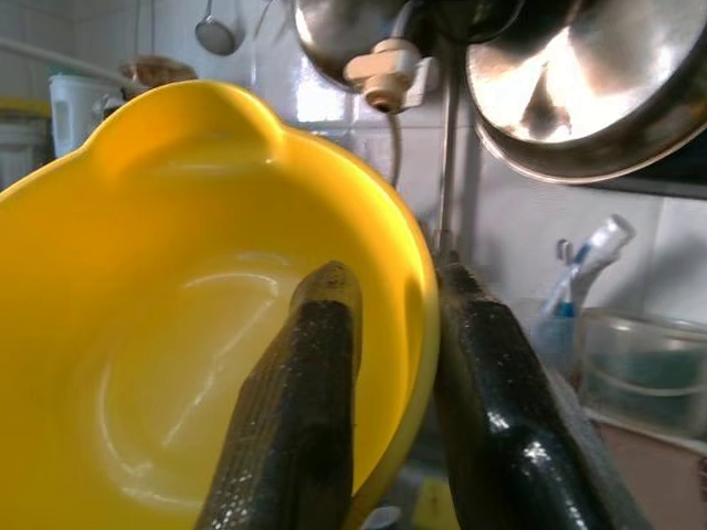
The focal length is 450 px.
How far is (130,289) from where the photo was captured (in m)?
0.154

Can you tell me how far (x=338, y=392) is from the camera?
0.197 ft

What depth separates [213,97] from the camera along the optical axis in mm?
136

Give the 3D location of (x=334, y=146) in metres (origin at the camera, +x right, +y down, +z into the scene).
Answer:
(-0.005, -0.030, 0.120)

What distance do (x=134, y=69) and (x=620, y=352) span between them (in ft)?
2.389

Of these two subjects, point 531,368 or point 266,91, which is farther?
point 266,91

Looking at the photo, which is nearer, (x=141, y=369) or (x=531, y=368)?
(x=531, y=368)

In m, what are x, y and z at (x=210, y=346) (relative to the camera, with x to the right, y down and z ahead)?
(-0.048, 0.029, 0.150)

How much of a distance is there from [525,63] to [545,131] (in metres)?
0.071

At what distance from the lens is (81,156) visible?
0.131m

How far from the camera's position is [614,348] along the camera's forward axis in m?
0.385

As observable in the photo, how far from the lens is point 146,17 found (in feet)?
2.763

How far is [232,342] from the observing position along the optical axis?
149 mm

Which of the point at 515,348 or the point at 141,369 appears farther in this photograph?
the point at 141,369

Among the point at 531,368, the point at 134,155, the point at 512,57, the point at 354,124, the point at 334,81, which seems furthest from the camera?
the point at 354,124

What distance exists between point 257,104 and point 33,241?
0.078m

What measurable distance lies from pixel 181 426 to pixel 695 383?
1.328 ft

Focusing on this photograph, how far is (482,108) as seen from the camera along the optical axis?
47.6cm

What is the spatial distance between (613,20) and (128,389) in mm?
444

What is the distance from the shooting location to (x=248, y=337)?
14.9 centimetres

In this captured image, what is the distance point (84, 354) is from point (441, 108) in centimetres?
49.8

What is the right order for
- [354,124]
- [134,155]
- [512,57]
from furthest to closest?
[354,124] → [512,57] → [134,155]

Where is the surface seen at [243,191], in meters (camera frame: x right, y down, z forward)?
(-0.036, -0.022, 0.148)
